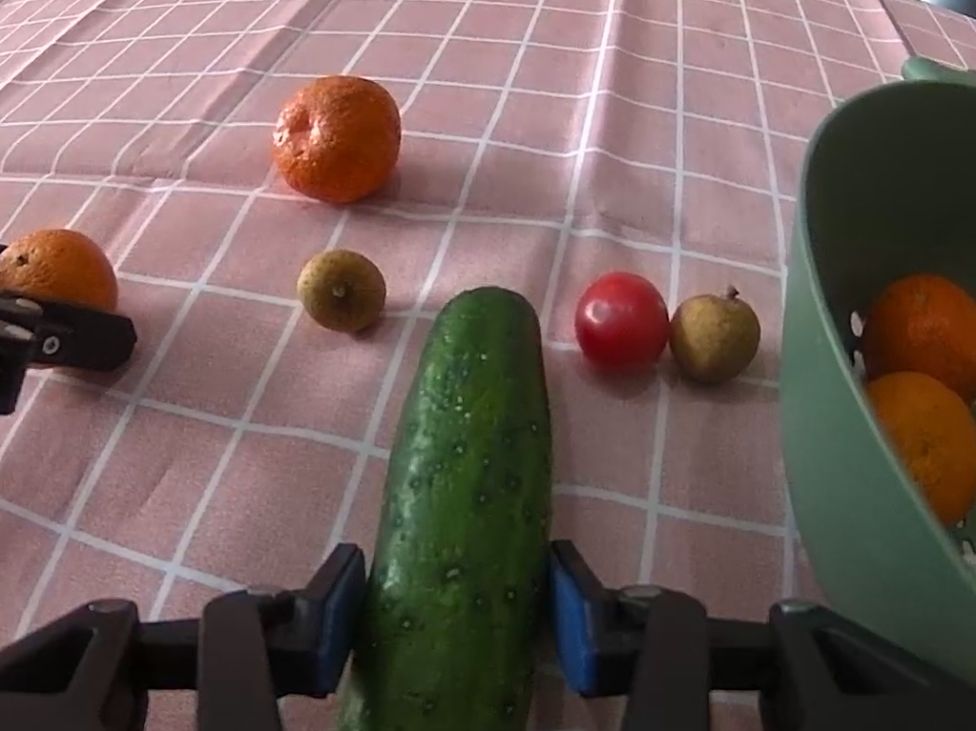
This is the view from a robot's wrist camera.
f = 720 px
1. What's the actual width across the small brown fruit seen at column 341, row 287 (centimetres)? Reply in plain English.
Edge to edge, the small brown fruit seen at column 341, row 287 spans 2.6 cm.
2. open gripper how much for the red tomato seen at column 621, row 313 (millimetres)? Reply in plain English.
To grasp the red tomato seen at column 621, row 313, the gripper must open about 26 mm.
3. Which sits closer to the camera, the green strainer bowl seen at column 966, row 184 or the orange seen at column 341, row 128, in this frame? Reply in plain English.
Out of the green strainer bowl seen at column 966, row 184 and the orange seen at column 341, row 128, closest to the camera is the green strainer bowl.
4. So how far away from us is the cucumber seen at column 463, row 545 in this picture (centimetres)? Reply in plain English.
From where the picture was taken, the cucumber seen at column 463, row 545 is about 12.6 cm away.
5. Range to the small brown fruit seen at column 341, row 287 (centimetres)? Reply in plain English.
From the lens, the small brown fruit seen at column 341, row 287 is about 20.3 cm away.
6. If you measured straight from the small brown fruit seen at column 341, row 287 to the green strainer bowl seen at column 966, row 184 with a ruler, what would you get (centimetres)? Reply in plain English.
A string stretched from the small brown fruit seen at column 341, row 287 to the green strainer bowl seen at column 966, row 184 would measure 19.5 cm.
